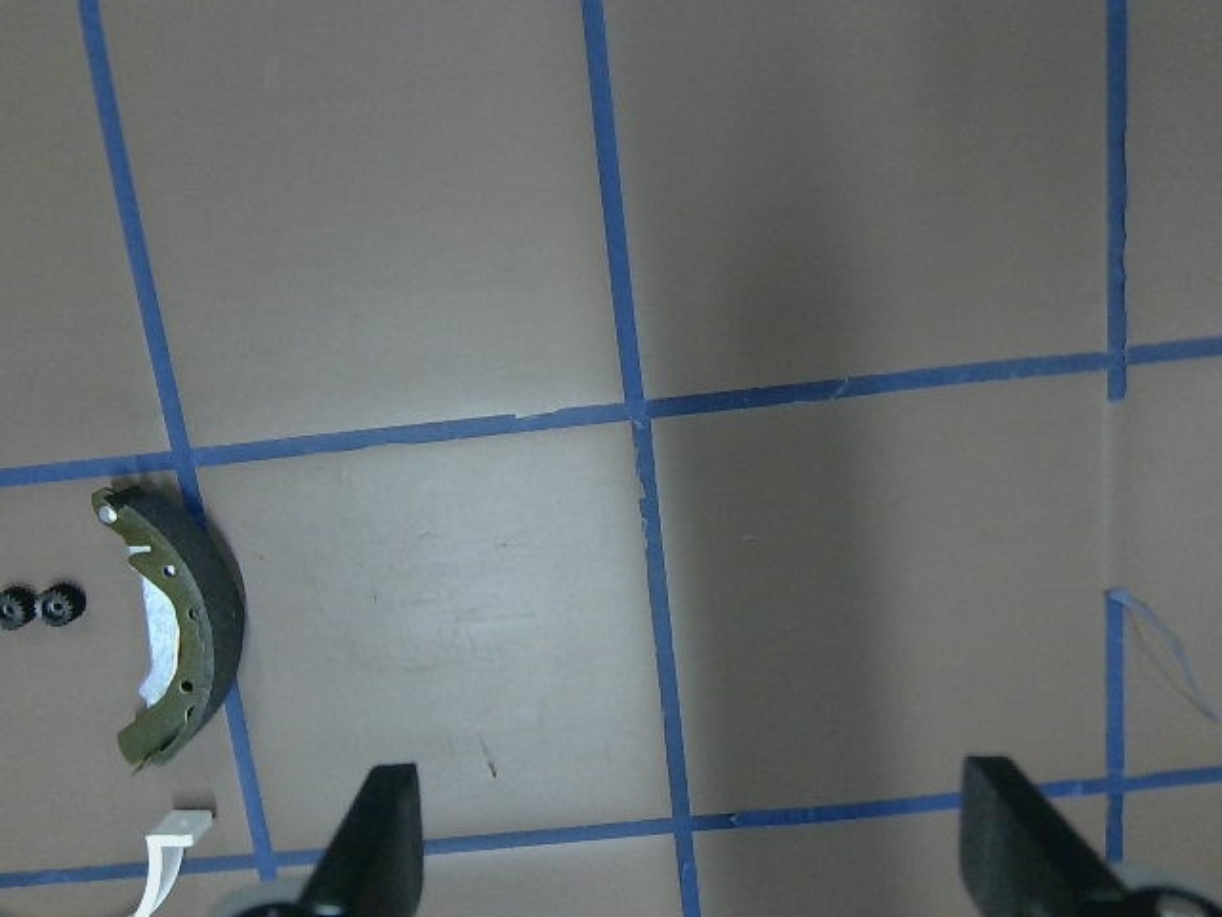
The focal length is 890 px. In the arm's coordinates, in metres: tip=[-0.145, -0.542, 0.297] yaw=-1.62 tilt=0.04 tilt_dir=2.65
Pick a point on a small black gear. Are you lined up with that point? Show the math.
Small black gear: pixel (62, 602)
Spot straight below the gripper: (653, 486)
Gap right in the image ≈ -0.318 m
Gap up in the image ≈ -0.057 m
Image right, in the arm's axes = (cos(yaw), sin(yaw)) = (cos(-1.62), sin(-1.62)) = (-0.049, -0.999)
Image up, in the arm's axes = (-sin(yaw), cos(yaw)) = (0.999, -0.049)
Move = gap right * image right + gap up * image up = -0.318 * (-0.049, -0.999) + (-0.057) * (0.999, -0.049) = (-0.041, 0.320) m
New position = tip + move = (-0.145, -0.542) + (-0.041, 0.320) = (-0.186, -0.222) m
Length of the move = sqrt((-0.041)^2 + 0.320^2) = 0.323 m
Lined up (within 0.02 m)? 0.323 >= 0.02, so no
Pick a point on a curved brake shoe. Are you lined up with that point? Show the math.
Curved brake shoe: pixel (193, 597)
Spot straight below the gripper: (653, 486)
Gap right in the image ≈ -0.238 m
Gap up in the image ≈ -0.050 m
Image right, in the arm's axes = (cos(yaw), sin(yaw)) = (cos(-1.62), sin(-1.62)) = (-0.049, -0.999)
Image up, in the arm's axes = (-sin(yaw), cos(yaw)) = (0.999, -0.049)
Move = gap right * image right + gap up * image up = -0.238 * (-0.049, -0.999) + (-0.050) * (0.999, -0.049) = (-0.038, 0.240) m
New position = tip + move = (-0.145, -0.542) + (-0.038, 0.240) = (-0.183, -0.302) m
Length of the move = sqrt((-0.038)^2 + 0.240^2) = 0.243 m
Lined up (within 0.02 m)? 0.243 >= 0.02, so no
